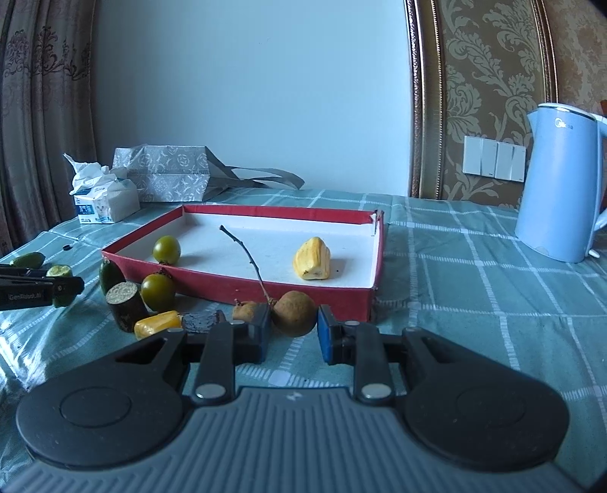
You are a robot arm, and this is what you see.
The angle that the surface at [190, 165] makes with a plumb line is 3°.
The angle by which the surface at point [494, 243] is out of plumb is 90°.
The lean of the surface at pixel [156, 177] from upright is 22°.
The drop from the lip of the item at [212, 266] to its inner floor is 3 cm.
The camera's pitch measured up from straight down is 64°.
